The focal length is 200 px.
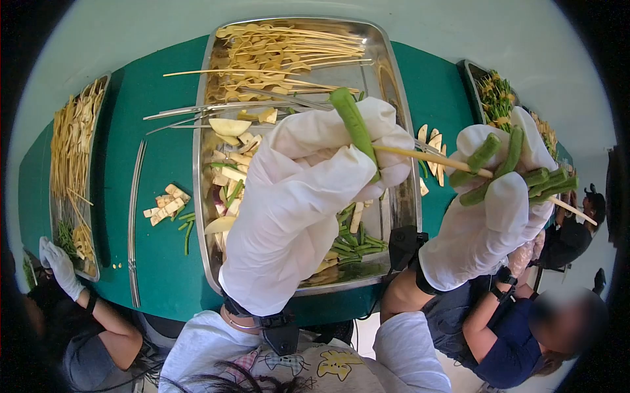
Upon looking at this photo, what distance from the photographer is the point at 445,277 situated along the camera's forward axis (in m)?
0.142

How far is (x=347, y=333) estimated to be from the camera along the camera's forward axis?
0.448 meters

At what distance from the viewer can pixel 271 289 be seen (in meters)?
0.126

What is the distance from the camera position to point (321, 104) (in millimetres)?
290

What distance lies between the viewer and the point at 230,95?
0.939 feet

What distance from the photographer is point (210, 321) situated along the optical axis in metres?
0.219

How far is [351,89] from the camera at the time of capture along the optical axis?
32.6 centimetres
